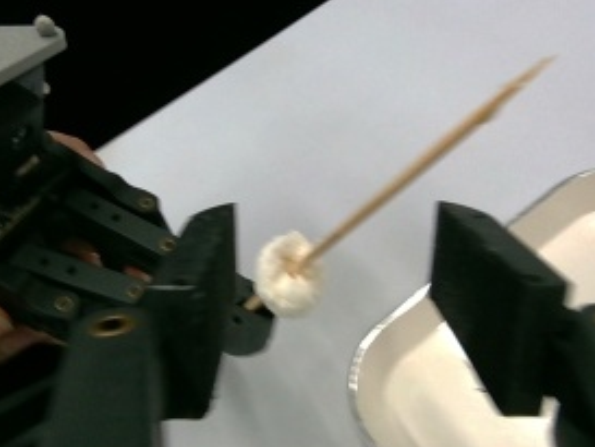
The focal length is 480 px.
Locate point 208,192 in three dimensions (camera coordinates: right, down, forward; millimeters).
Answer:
(-62, -22, 331)

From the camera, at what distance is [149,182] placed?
1.228 feet

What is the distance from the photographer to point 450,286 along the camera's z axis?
3.74 inches

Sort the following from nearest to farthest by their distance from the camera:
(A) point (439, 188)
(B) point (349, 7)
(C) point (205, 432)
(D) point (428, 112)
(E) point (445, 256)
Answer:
1. (E) point (445, 256)
2. (C) point (205, 432)
3. (A) point (439, 188)
4. (D) point (428, 112)
5. (B) point (349, 7)

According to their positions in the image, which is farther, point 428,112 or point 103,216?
point 428,112

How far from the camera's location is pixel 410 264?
0.22 m

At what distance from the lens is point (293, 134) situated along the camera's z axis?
1.098ft

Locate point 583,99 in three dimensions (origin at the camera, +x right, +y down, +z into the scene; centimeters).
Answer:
(15.0, -6.5, 24.6)

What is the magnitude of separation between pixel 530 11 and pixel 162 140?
30.1cm

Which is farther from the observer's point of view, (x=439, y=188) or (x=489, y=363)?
(x=439, y=188)

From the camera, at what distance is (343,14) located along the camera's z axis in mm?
429

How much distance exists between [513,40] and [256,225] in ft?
0.67

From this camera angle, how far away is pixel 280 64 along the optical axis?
1.364 feet

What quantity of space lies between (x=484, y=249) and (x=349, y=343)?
13.8 centimetres

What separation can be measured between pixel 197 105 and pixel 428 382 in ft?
1.08

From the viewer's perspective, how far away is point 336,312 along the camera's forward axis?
0.734ft

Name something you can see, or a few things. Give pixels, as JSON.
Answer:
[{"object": "white marshmallow", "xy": [284, 278]}]

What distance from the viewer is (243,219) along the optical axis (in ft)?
0.97
